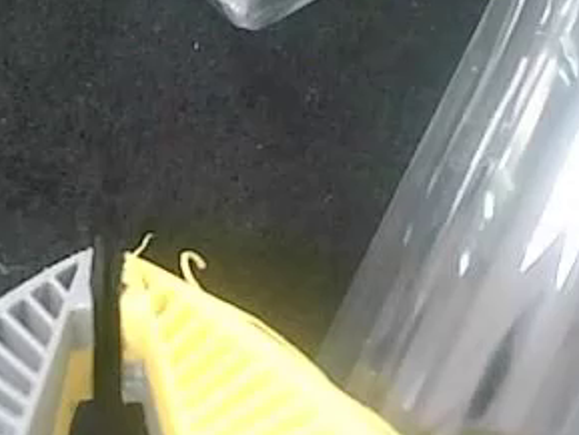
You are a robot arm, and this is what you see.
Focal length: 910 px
Is the spot at (293,421) at a shallower depth than the spot at (235,229)? Yes or no?

Yes.

What's the extra depth of the spot at (15,195) beyond the spot at (7,411)?

About 51 mm.

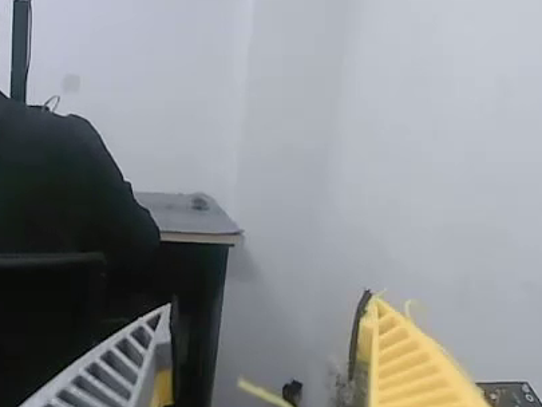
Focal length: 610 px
Is the spot at (386,87) at a shallower depth than the spot at (213,387)? Yes or no?

Yes.

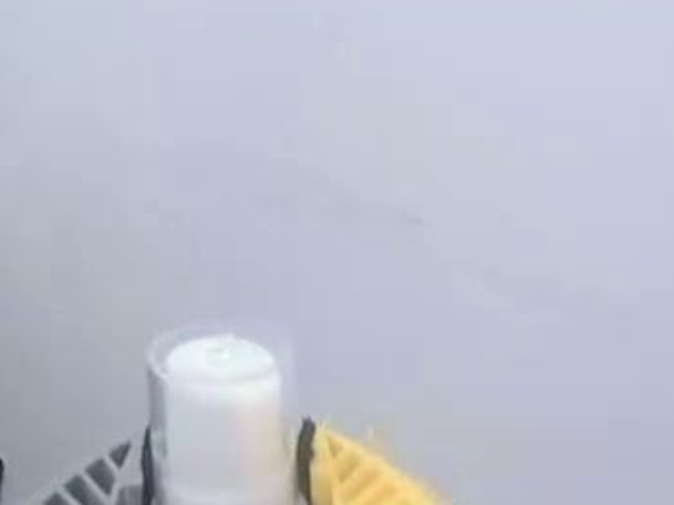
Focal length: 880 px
Is the spot at (295,190) at a shallower depth than the spot at (130,107)? Yes or no?

Yes.

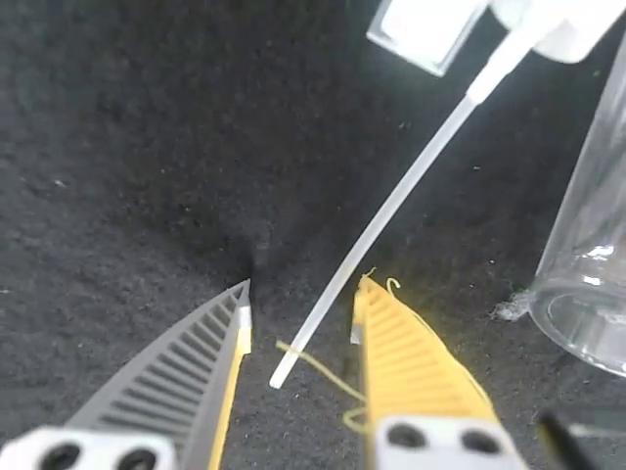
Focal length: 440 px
Is the spot at (419,423) at a shallower depth than the spot at (424,248)? Yes or no?

Yes.

